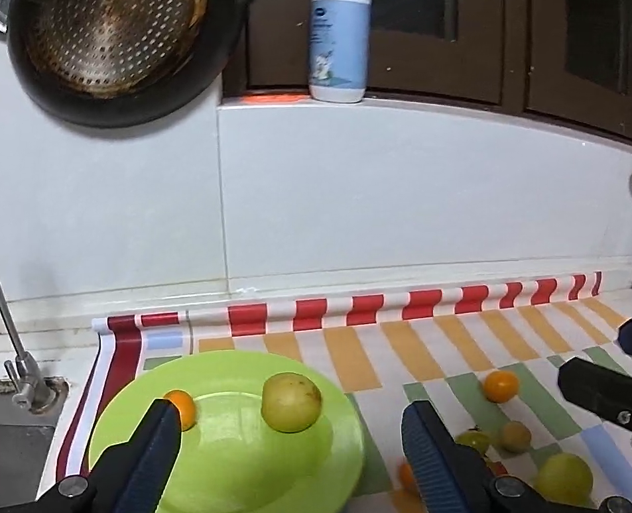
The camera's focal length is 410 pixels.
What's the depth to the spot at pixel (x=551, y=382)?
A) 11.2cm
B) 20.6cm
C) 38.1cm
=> C
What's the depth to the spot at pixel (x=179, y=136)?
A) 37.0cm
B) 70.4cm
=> A
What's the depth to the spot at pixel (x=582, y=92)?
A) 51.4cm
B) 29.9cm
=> A
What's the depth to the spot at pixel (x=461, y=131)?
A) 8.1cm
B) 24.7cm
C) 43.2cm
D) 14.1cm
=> C
